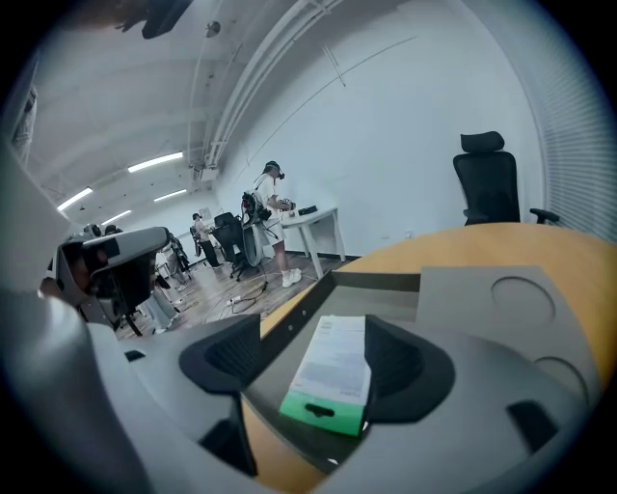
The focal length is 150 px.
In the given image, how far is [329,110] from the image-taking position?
1.20 metres

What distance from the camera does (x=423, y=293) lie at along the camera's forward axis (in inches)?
5.13

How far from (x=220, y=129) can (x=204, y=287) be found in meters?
2.92

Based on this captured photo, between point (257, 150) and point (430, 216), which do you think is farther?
point (257, 150)

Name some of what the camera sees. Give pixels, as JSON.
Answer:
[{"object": "grey lid", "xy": [501, 298]}, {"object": "open grey box", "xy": [387, 281]}]

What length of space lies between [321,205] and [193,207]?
5.18 m

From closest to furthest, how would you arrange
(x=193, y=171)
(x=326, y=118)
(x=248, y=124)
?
(x=326, y=118) < (x=248, y=124) < (x=193, y=171)

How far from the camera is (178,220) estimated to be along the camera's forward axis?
13.469 ft

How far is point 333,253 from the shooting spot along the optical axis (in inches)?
77.46

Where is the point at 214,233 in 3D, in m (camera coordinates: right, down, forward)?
(-1.480, -0.166, 2.018)

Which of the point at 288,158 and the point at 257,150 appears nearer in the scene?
the point at 288,158

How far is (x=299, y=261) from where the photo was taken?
7.584 feet

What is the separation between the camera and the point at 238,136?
8.137 feet

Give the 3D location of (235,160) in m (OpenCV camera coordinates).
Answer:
(-1.733, -1.943, 2.914)

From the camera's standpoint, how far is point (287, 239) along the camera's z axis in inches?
103.94

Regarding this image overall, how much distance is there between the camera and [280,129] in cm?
172.5

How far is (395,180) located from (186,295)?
368.2cm

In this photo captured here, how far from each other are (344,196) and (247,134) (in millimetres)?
2324
